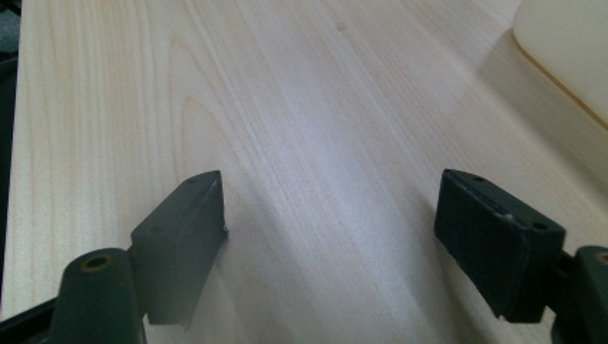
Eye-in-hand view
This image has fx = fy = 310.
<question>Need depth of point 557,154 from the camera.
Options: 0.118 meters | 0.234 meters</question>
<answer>0.118 meters</answer>
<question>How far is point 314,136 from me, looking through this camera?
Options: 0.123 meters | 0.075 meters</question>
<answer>0.123 meters</answer>
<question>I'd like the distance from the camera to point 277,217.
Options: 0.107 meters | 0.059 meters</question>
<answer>0.107 meters</answer>
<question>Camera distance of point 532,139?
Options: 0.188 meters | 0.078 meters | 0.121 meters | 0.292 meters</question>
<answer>0.121 meters</answer>
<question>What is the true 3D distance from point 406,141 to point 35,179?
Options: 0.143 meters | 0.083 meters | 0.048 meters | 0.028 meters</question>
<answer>0.143 meters</answer>
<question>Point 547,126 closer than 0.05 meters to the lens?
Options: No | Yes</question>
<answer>No</answer>
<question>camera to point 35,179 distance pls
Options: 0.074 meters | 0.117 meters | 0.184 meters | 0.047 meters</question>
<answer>0.117 meters</answer>
